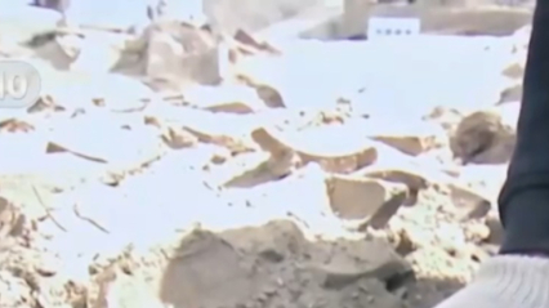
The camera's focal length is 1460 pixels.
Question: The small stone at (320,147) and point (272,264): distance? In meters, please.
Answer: Approximately 0.41 m

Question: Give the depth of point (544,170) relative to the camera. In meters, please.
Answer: Approximately 1.13 m

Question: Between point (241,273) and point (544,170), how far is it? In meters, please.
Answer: Approximately 0.38 m

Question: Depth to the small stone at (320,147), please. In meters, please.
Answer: Approximately 1.80 m

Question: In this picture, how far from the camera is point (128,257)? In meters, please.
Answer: Approximately 1.43 m

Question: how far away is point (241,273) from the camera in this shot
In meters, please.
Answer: Approximately 1.41 m

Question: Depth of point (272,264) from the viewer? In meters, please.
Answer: Approximately 1.42 m

